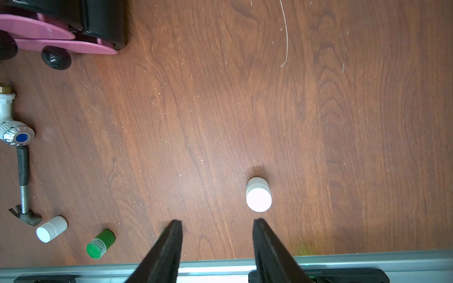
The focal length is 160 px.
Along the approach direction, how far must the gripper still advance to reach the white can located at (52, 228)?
about 14.3 cm
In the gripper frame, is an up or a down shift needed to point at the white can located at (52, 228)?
down
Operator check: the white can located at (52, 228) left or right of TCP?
left
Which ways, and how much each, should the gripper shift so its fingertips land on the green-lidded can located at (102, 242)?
left: 22.2 cm, down: 20.7 cm, forward: 12.2 cm
